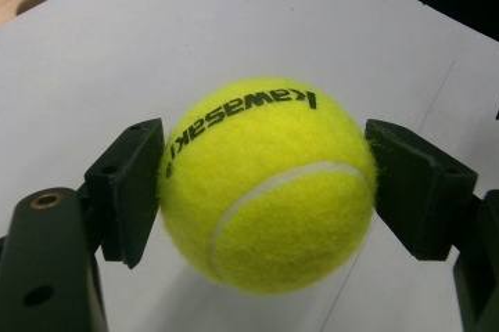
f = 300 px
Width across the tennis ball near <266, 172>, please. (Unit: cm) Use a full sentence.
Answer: The tennis ball near <266, 172> has a width of 7 cm.
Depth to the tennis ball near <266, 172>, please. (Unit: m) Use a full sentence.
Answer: The z-distance from the camera to the tennis ball near <266, 172> is 0.08 m.
